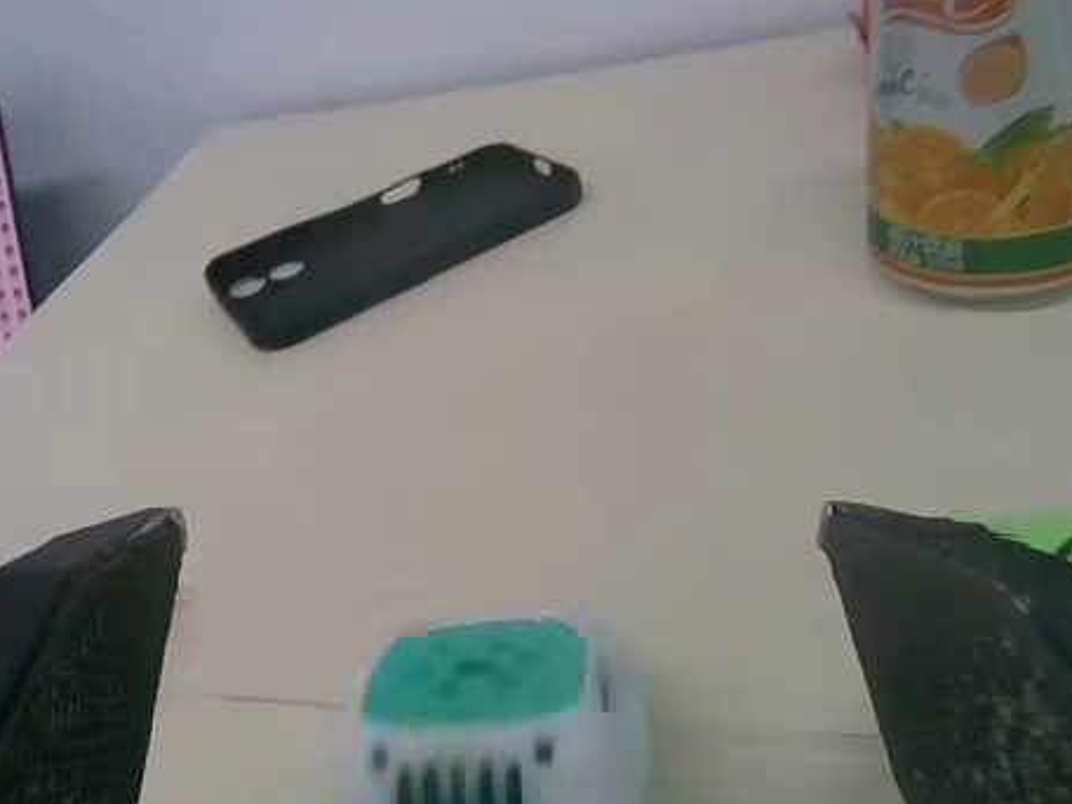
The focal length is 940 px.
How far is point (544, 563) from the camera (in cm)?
21.9
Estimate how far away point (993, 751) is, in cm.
7.1
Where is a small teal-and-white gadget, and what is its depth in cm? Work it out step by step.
Position in the image: (492, 802)
Edges: (345, 783), (648, 777)
Apparent span = √((648 − 345)² + (783 − 777)²) = 303 px
Physical span ≈ 4.9 cm
Distance = focal length × physical span ÷ apparent span = 940 × 4.9 ÷ 303 = 15.2 cm
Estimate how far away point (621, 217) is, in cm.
35.7
